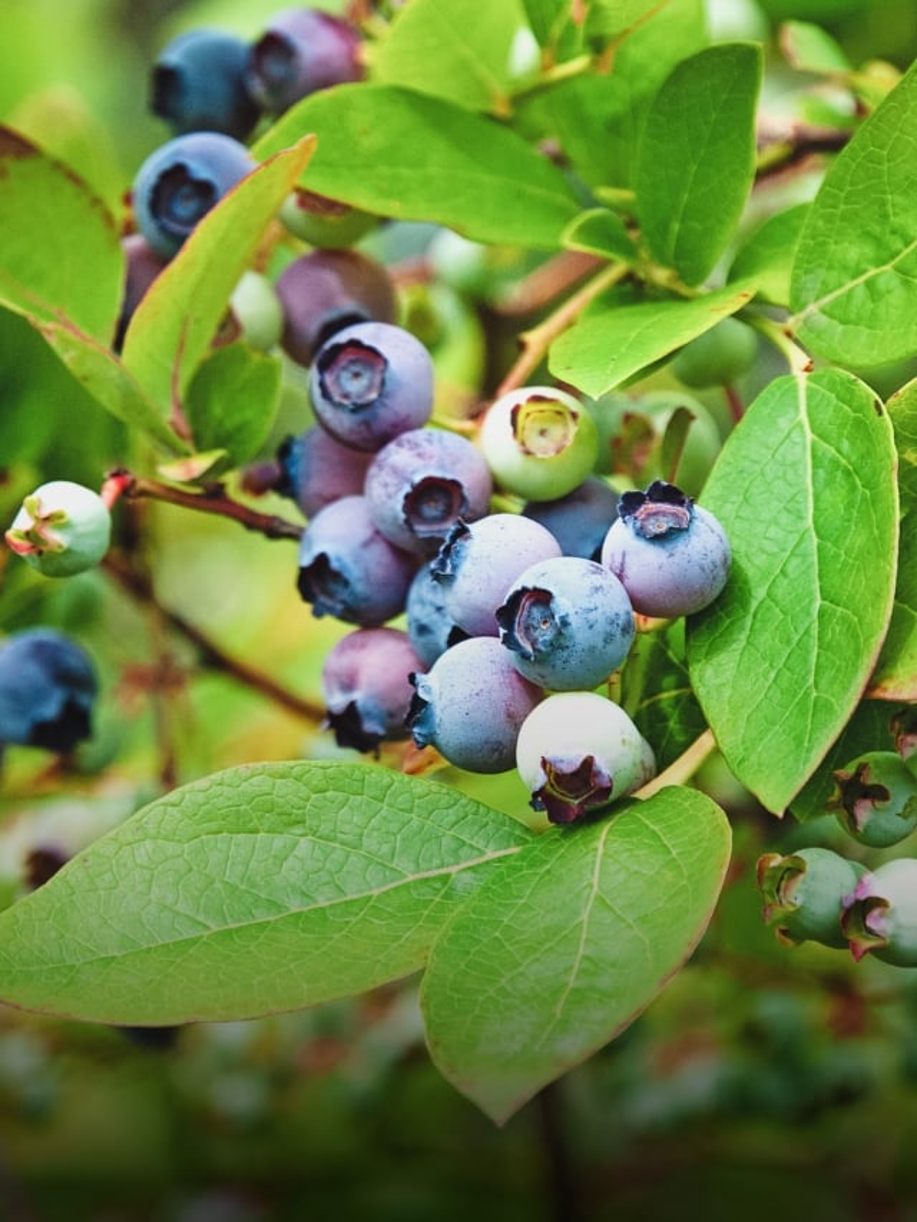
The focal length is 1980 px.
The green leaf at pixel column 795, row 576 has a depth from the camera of 0.20m.
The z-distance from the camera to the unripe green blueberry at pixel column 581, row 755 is 0.20m.
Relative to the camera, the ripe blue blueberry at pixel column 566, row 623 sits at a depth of 0.20m.
